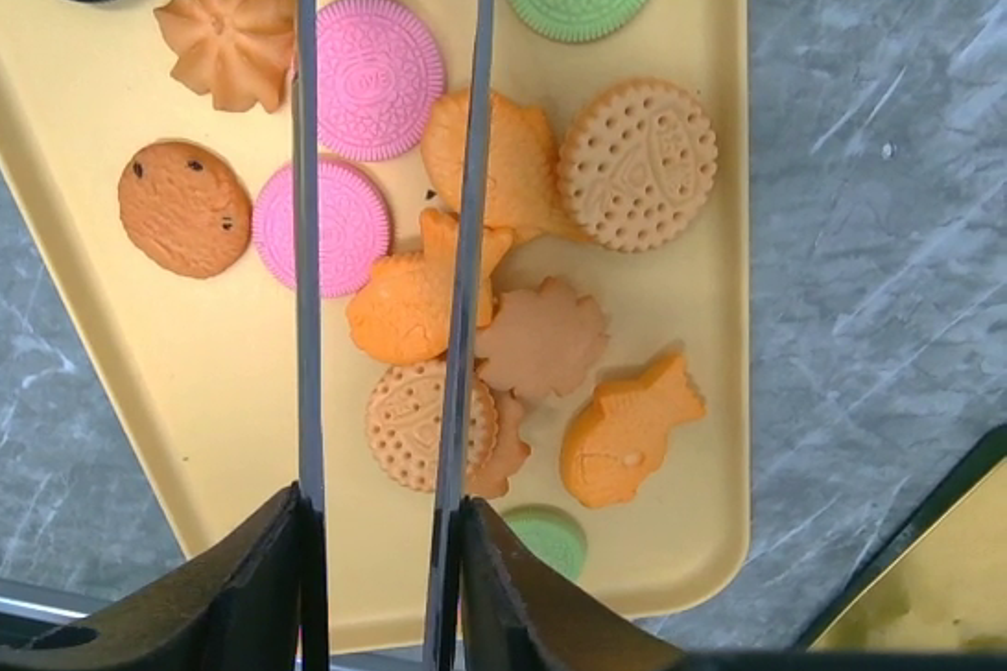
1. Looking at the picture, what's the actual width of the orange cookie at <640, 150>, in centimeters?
I'd estimate 4.6cm.
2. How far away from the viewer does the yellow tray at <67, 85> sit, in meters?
The camera is 0.218m from the yellow tray at <67, 85>.
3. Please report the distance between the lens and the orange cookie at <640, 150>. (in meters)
It's about 0.205m away.
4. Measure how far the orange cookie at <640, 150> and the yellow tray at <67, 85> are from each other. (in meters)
It's about 0.173m.
